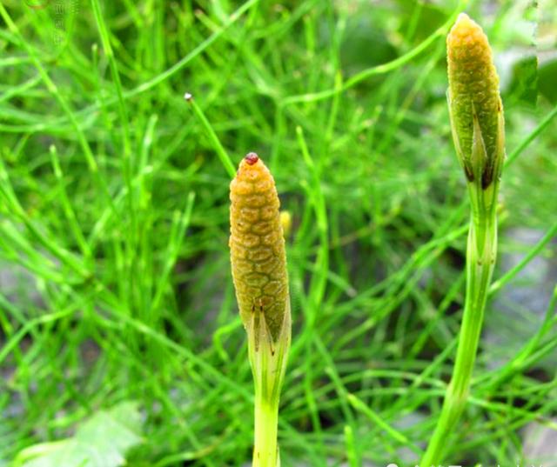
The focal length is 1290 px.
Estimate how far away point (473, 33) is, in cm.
16.0
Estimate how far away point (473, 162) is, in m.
0.176
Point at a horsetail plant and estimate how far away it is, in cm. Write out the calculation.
Location: (483, 198)
Endpoints: (438, 463), (479, 28)
Span in pixels = √((479 - 438)² + (463 - 28)²) = 437 px
Actual span ≈ 5.9 cm
Depth = focal length · actual span / span in pixels = 1290 · 5.9 / 437 = 17.4 cm
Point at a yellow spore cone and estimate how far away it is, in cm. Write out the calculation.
Location: (258, 247)
Endpoints: (249, 155), (273, 339)
Span in pixels = √((273 - 249)² + (339 - 155)²) = 186 px
Actual span ≈ 2.3 cm
Depth = focal length · actual span / span in pixels = 1290 · 2.3 / 186 = 16.0 cm
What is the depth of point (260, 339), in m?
0.179
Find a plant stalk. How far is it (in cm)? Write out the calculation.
Location: (469, 318)
Endpoints: (435, 464), (495, 183)
Span in pixels = √((495 - 435)² + (464 - 183)²) = 287 px
Actual span ≈ 4.1 cm
Depth = focal length · actual span / span in pixels = 1290 · 4.1 / 287 = 18.4 cm
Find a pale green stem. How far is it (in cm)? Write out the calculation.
Location: (268, 386)
Endpoints: (263, 316), (265, 466)
Span in pixels = √((265 - 263)² + (466 - 316)²) = 150 px
Actual span ≈ 2.1 cm
Depth = focal length · actual span / span in pixels = 1290 · 2.1 / 150 = 18.1 cm
